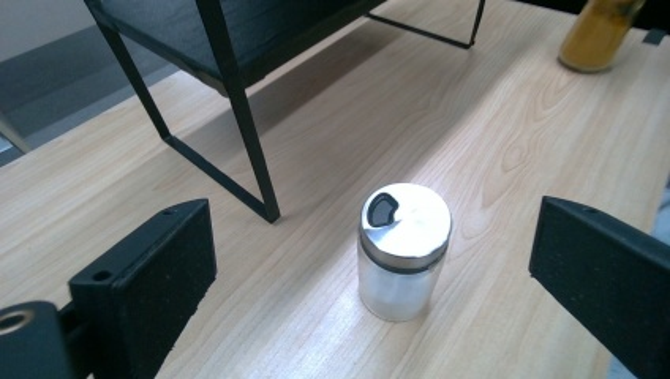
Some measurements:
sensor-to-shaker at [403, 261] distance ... 10 inches
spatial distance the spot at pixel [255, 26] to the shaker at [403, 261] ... 11 inches
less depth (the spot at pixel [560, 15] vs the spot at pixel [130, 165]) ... the spot at pixel [130, 165]
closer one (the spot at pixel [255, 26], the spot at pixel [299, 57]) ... the spot at pixel [255, 26]
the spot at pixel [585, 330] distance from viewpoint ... 14 inches
